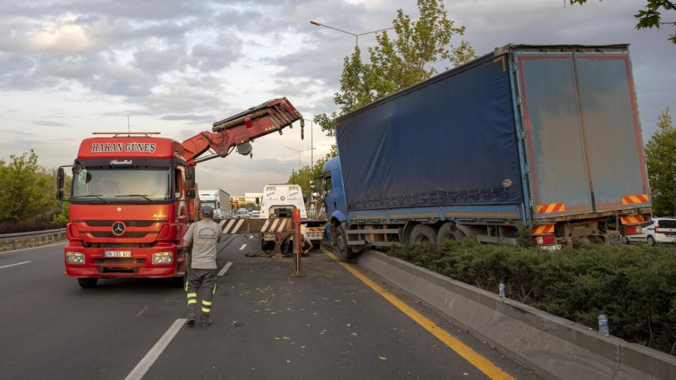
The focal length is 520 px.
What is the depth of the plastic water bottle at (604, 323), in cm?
416.0
